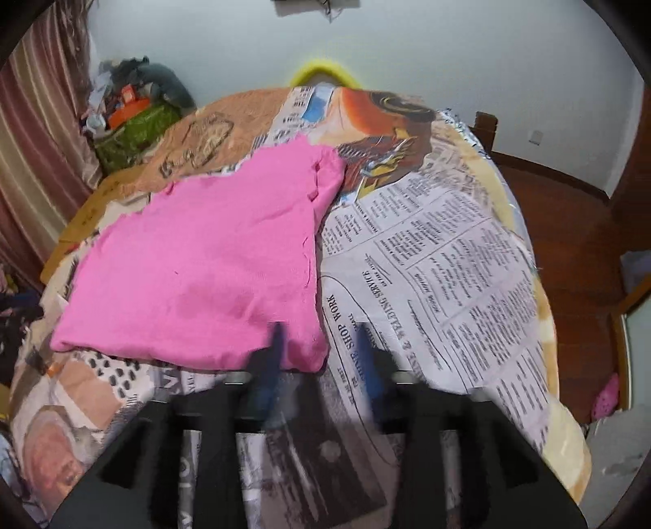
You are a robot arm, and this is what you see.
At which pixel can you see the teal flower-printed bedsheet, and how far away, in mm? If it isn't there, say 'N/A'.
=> N/A
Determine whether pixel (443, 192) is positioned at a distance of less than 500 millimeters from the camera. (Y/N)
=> Y.
